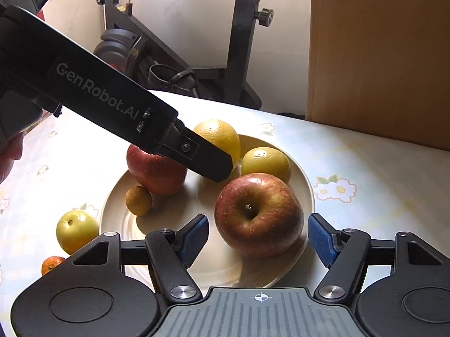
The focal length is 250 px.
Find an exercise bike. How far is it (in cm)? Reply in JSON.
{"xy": [243, 24], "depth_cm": 62.6}
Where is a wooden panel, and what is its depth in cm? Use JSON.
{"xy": [415, 35], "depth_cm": 23.8}
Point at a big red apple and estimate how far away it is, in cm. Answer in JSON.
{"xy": [257, 215], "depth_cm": 14.2}
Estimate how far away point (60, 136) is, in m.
0.35
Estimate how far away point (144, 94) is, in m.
0.14
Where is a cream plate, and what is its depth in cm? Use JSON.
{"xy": [305, 183], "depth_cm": 21.8}
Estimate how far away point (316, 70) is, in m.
0.33
